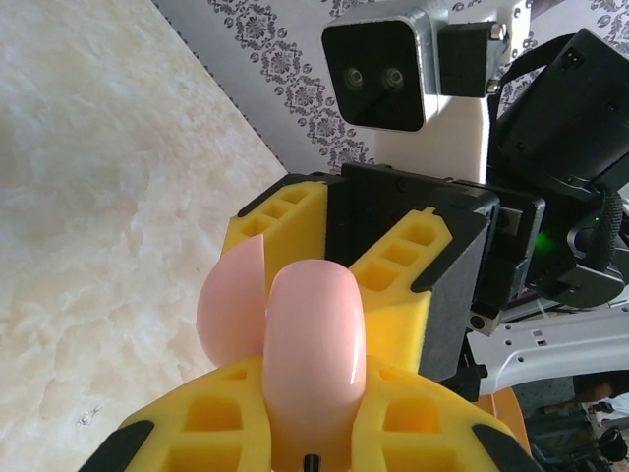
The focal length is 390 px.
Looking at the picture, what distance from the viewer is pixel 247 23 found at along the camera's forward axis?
0.560 metres

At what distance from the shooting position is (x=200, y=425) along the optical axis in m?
0.070

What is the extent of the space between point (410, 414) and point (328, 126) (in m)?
0.588

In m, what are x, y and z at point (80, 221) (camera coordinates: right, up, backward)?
(-0.167, 0.013, -0.281)

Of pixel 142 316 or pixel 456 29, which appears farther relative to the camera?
pixel 142 316

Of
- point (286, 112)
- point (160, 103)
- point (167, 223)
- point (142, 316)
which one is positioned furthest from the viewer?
point (286, 112)

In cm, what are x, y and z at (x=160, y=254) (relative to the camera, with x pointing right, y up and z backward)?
(-12.5, -1.3, -32.8)

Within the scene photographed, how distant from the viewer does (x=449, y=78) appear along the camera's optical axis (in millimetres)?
136

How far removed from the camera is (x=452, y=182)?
160mm

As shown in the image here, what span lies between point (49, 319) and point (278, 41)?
0.487 meters

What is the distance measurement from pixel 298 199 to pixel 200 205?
0.847 feet

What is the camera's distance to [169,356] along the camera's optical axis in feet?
0.955

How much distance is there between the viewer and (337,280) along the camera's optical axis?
0.079 metres

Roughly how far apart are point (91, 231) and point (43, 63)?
0.511 feet

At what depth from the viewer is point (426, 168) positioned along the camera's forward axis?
17.1 centimetres

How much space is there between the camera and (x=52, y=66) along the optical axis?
1.059ft

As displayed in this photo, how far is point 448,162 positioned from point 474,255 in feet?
0.193

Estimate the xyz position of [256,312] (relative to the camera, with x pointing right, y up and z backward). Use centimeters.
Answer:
(-1.2, -1.7, -8.8)

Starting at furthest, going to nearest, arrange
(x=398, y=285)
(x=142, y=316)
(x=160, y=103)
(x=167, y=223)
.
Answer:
(x=160, y=103), (x=167, y=223), (x=142, y=316), (x=398, y=285)

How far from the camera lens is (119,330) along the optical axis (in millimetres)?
268

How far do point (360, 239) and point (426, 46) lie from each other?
0.086 metres

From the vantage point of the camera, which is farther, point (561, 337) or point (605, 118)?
point (561, 337)
